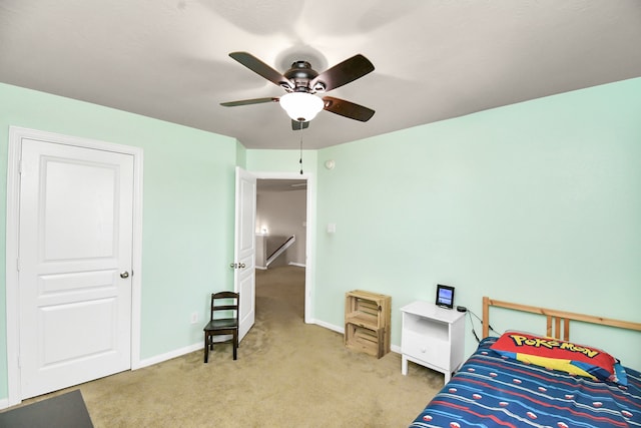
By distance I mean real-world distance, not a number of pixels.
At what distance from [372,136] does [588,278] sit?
2.33 metres

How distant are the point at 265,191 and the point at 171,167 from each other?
19.5 ft

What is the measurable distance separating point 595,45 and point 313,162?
2.91m

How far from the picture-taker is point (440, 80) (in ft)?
6.53

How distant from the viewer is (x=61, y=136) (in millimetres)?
2354

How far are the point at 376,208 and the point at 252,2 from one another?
2466mm

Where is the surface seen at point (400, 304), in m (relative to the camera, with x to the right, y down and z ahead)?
(0.88, 0.99, 3.16)

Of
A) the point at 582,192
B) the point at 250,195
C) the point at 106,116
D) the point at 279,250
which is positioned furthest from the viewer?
the point at 279,250

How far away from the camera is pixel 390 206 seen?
10.7 ft

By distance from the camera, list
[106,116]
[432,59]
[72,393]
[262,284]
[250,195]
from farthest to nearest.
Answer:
[262,284] > [250,195] > [106,116] > [432,59] > [72,393]

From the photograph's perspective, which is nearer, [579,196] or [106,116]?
[579,196]

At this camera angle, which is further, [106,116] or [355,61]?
[106,116]

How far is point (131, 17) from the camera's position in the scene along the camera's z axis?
4.58 ft

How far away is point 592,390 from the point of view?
5.27 ft

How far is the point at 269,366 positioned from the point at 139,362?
1244 millimetres

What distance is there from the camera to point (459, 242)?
8.96 feet

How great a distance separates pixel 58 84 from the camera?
213 cm

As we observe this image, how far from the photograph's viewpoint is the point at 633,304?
6.36ft

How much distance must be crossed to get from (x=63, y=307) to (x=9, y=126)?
4.82 feet

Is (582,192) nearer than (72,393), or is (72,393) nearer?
(72,393)

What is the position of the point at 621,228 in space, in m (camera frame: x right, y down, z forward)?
(2.09, 0.10, 1.98)

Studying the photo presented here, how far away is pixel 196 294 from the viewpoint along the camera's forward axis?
317 cm

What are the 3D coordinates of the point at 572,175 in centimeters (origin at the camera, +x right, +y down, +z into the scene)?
(190, -29, 215)
